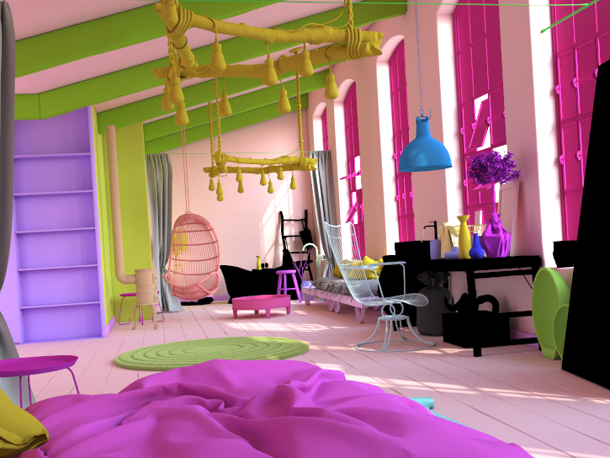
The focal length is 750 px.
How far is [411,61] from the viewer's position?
938 cm

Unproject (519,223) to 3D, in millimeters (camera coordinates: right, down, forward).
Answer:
(1945, -48, 6833)

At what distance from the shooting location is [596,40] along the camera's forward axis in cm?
592

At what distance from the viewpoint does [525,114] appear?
21.8ft

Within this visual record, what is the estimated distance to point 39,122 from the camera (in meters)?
9.49

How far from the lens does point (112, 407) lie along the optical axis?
3.03 metres

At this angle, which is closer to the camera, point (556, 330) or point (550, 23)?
point (556, 330)

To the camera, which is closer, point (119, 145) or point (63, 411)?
point (63, 411)

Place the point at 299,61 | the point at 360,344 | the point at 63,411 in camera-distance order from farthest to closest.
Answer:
the point at 360,344, the point at 299,61, the point at 63,411

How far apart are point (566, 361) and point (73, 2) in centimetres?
477

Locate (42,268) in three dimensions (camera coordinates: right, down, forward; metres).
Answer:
(-3.28, 0.49, 9.22)

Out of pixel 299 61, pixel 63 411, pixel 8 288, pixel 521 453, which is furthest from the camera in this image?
pixel 8 288

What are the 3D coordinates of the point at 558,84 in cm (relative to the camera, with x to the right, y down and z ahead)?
(216, -123, 650)

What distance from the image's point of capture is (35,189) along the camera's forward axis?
372 inches

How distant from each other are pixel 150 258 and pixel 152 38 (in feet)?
17.4

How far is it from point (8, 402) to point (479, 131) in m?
6.27

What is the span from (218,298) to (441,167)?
839cm

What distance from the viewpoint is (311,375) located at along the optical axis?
3.19 meters

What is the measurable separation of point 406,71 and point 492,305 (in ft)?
12.0

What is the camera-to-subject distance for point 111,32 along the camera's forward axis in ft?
22.0

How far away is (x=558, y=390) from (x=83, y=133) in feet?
22.8

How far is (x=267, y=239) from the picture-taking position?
50.2 ft
